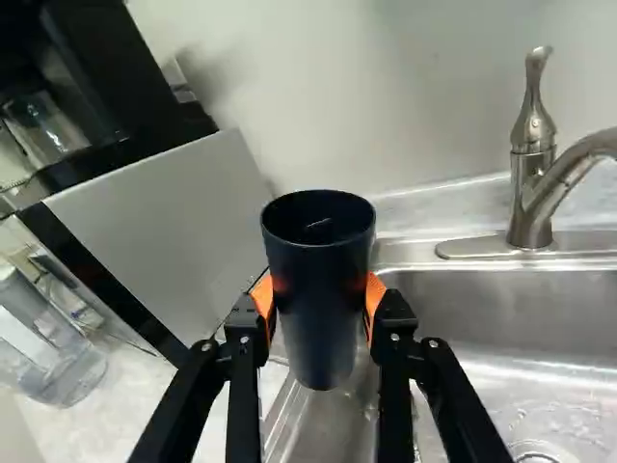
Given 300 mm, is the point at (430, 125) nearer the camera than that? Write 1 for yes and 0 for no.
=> 0
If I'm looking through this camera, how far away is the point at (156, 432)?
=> 8 cm
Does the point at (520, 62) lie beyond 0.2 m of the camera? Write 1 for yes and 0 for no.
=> 1
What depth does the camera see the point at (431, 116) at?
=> 40 cm
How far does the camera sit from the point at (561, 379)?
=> 36 cm
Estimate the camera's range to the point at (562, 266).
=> 31 cm
